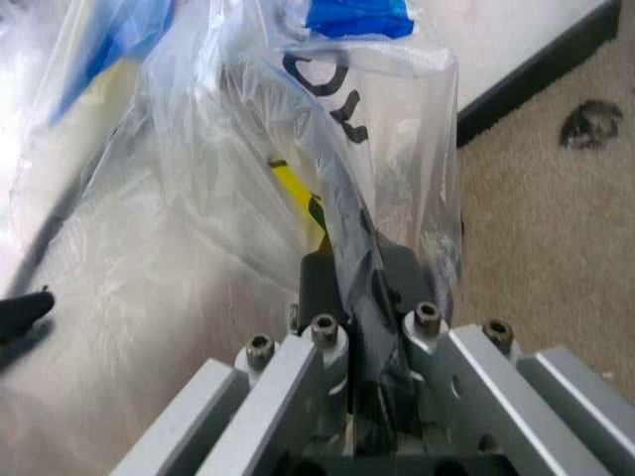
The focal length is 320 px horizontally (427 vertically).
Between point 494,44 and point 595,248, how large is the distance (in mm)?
230

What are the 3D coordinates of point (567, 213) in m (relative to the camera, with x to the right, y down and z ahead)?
(0.313, -0.026, 0.393)

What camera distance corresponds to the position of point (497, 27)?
416mm

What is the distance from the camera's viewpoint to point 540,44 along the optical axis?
0.44m

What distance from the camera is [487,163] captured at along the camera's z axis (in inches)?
18.74

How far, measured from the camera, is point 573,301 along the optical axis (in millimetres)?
358

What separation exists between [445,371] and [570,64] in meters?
0.56

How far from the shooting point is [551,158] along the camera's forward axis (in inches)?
16.92

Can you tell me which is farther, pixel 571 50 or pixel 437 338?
pixel 571 50

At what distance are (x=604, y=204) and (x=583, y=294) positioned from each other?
89mm

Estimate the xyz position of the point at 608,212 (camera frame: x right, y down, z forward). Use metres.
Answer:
(0.342, -0.026, 0.369)

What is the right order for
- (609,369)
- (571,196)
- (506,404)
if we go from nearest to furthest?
1. (506,404)
2. (609,369)
3. (571,196)

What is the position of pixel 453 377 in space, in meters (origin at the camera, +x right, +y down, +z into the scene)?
(0.034, 0.025, 0.077)

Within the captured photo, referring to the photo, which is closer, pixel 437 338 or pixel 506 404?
pixel 506 404

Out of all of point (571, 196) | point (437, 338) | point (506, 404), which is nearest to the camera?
point (506, 404)

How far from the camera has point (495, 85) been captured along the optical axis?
0.46 metres

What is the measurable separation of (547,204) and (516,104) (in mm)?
139

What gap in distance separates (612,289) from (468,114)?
0.24 meters

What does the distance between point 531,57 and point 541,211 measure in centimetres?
17.4

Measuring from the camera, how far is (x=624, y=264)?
0.34 meters

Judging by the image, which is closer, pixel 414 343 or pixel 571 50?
pixel 414 343

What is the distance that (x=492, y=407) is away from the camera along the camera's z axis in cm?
6.4

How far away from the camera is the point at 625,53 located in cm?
43.7
